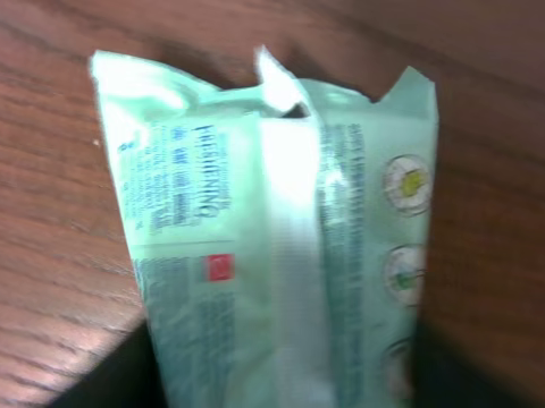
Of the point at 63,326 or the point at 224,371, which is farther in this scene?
the point at 63,326

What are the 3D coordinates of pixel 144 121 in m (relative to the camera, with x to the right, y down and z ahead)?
(-0.028, -0.018, 0.079)

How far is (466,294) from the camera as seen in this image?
0.104 m

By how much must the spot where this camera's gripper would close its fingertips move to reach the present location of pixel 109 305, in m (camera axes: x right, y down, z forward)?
(-0.043, -0.007, 0.005)

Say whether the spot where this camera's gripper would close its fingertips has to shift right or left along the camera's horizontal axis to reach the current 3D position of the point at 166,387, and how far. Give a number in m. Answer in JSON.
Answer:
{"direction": "left", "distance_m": 0.021}

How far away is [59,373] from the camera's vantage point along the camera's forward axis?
98 millimetres

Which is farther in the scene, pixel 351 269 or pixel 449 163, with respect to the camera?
pixel 449 163

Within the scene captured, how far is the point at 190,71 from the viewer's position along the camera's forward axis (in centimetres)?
10.6

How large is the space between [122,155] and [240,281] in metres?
0.038

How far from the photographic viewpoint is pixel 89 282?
100 millimetres

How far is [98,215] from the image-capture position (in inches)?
4.00

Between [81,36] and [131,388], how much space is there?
96 millimetres

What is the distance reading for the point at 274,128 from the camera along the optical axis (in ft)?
0.251

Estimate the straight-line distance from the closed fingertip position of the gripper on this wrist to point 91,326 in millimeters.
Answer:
48

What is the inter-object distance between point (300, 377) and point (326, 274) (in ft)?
0.074

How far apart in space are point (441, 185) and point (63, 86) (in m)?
0.113

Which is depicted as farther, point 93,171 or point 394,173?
point 93,171

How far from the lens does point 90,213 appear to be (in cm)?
10.2

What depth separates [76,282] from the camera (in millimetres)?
100

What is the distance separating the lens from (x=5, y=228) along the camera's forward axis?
10.0 cm

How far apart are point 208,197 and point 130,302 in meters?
0.047

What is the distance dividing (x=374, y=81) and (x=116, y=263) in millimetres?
90

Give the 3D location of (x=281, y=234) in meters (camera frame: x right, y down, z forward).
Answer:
(0.002, 0.006, 0.075)

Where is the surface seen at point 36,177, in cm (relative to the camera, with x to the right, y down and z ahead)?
(-6.6, -0.8, 10.2)
